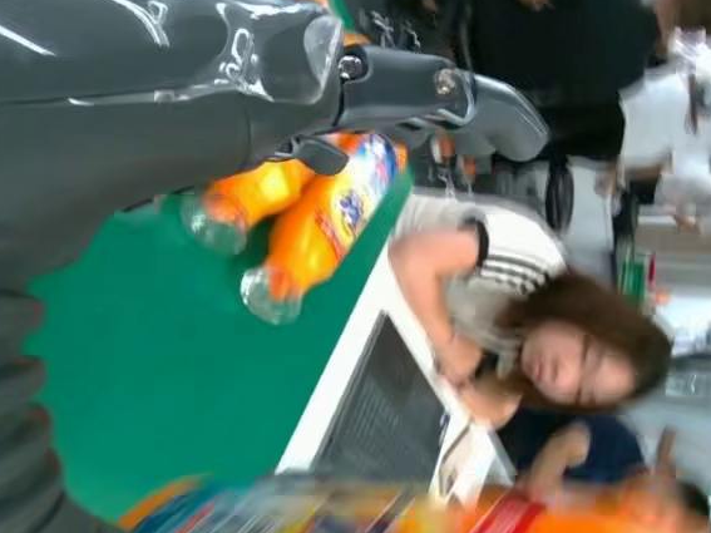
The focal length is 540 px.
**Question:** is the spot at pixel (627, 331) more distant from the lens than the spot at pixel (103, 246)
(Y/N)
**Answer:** Y

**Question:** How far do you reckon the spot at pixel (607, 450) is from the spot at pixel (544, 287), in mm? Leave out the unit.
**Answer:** 1198

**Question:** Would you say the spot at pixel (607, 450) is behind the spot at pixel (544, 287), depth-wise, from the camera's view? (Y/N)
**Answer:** Y

